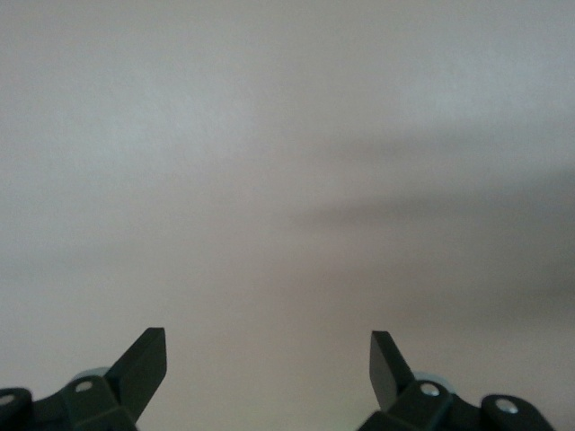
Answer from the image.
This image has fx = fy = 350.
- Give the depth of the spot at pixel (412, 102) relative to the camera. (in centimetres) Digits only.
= 49.9
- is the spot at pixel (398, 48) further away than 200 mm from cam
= Yes.
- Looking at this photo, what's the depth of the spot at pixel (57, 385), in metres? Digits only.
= 0.594
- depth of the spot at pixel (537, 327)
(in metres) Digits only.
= 0.585
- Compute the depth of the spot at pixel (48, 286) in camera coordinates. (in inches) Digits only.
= 21.7
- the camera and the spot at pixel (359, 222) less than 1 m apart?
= Yes.
